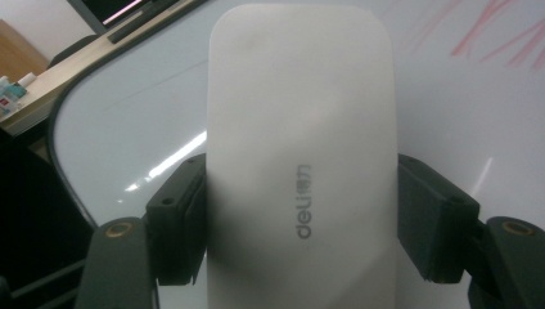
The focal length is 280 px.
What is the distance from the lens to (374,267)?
8.7 centimetres

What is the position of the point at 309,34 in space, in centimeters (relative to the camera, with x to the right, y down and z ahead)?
(1.2, -3.9, 9.0)

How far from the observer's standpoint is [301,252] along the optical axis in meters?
0.087

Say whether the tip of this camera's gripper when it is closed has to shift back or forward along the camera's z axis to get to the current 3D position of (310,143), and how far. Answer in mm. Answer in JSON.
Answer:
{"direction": "back", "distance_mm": 25}

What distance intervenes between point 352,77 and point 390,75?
0.012 metres

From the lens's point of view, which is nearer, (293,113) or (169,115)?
(293,113)

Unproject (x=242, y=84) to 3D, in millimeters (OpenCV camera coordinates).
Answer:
(-10, -22, 89)

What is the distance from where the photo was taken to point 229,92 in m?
0.089

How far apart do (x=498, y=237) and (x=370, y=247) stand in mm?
35

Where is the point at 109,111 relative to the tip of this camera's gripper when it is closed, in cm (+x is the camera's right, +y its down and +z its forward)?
(-7.8, -2.6, 0.3)

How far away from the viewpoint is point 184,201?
72mm

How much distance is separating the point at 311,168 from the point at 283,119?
1.8cm

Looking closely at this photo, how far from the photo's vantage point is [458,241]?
7.0cm

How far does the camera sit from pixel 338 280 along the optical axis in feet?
0.284

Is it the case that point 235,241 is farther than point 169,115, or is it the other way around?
point 169,115

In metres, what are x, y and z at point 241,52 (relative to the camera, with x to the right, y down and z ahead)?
(-0.010, -0.033, 0.090)

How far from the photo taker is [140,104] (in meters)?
0.118

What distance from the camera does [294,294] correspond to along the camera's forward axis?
8.7cm

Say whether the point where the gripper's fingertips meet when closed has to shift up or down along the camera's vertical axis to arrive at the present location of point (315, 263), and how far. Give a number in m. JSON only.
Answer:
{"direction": "down", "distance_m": 0.026}

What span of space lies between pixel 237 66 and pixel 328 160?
0.042 m

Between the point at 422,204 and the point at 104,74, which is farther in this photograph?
the point at 104,74

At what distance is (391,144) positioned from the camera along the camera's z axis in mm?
90

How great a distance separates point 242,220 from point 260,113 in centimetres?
3.4

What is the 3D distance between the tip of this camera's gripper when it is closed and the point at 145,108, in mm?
69
